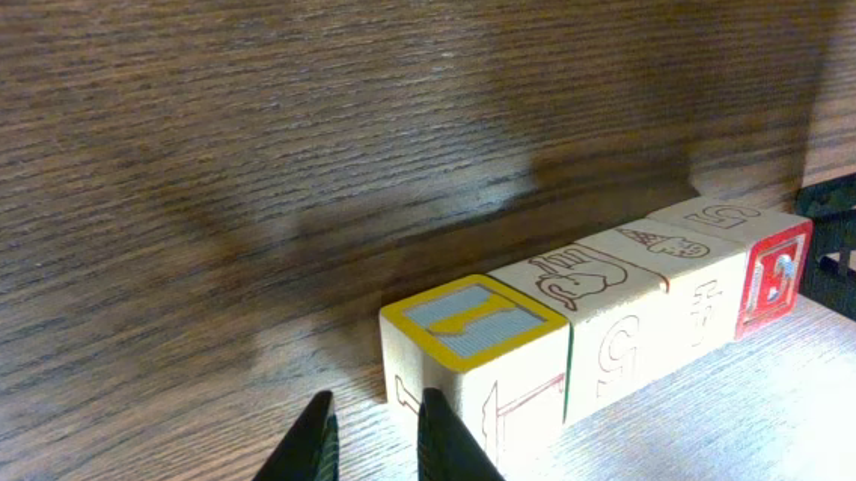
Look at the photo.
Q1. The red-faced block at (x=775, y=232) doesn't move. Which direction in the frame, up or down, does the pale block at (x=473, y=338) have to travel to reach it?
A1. Up

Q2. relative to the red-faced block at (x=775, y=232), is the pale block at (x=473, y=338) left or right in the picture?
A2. Left

